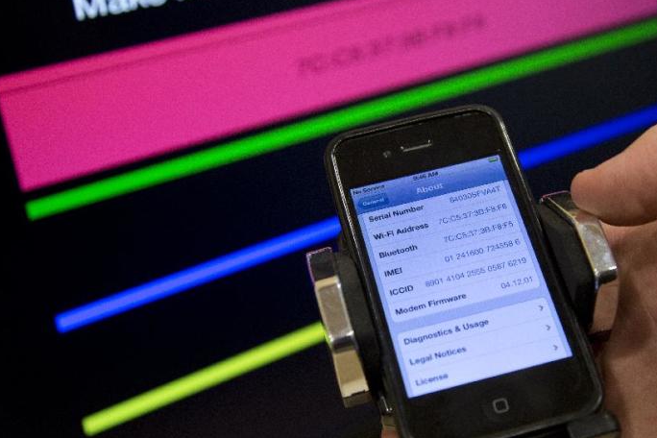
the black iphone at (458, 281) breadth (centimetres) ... 5.8
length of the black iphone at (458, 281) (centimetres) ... 10.4
